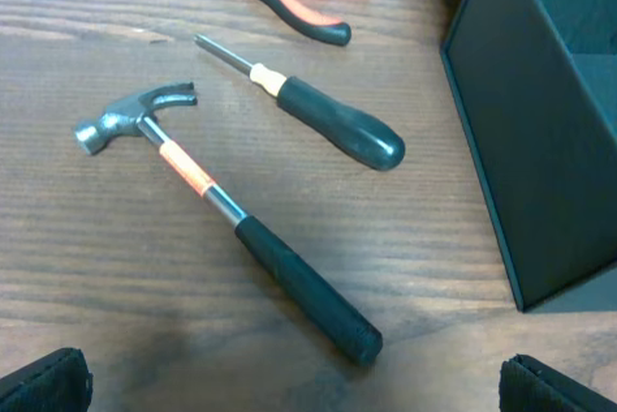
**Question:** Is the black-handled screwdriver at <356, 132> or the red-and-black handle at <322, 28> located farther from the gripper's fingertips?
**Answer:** red-and-black handle

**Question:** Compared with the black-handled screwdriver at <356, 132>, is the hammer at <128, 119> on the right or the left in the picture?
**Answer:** left

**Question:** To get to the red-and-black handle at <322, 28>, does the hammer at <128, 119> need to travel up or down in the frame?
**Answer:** up

